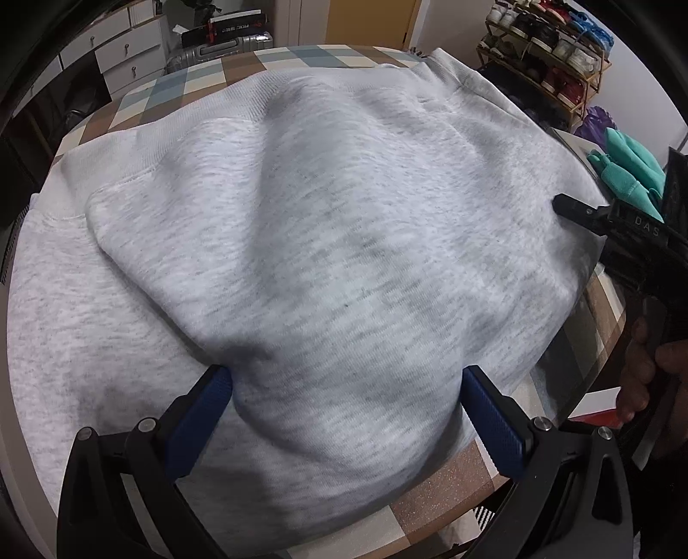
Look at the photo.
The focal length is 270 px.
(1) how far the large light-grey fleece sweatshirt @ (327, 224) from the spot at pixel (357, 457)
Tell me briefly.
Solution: It's about 9.0 centimetres.
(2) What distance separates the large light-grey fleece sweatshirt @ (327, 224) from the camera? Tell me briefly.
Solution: Around 9.8 centimetres.
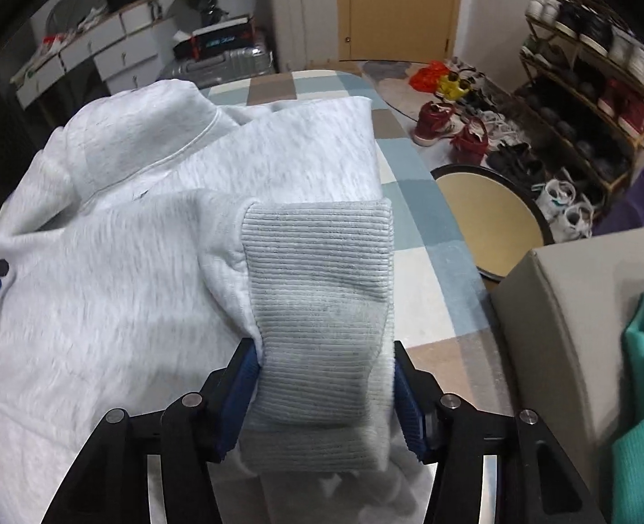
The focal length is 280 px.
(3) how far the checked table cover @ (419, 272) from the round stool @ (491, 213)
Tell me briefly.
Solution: It's about 32.7 centimetres.
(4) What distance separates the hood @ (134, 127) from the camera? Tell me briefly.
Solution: Around 16.9 centimetres.
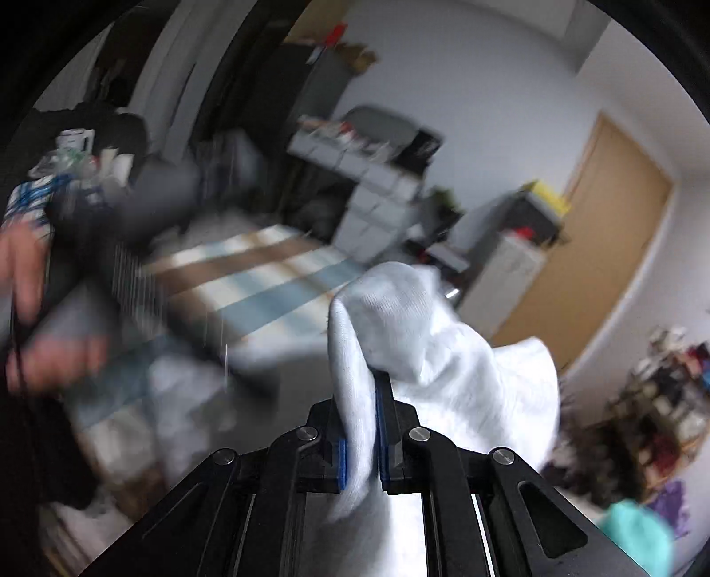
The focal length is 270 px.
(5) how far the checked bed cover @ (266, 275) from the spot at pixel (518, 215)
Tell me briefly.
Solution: It's about 147.9 centimetres.
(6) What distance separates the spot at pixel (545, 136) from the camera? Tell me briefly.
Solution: Around 137.2 centimetres.
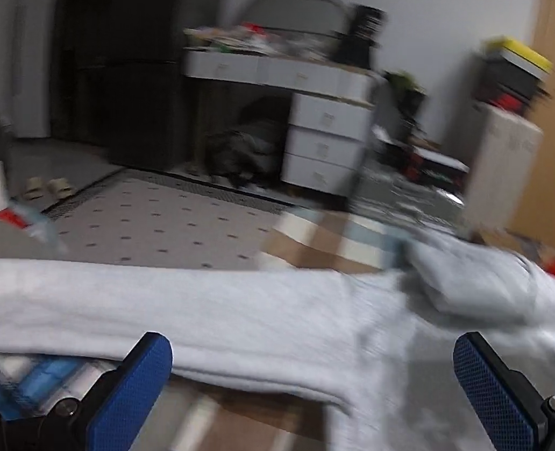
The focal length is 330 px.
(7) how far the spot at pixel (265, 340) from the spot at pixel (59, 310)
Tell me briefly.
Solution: It's about 18.9 centimetres.
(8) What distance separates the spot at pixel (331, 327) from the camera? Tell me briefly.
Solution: Around 34.5 centimetres.
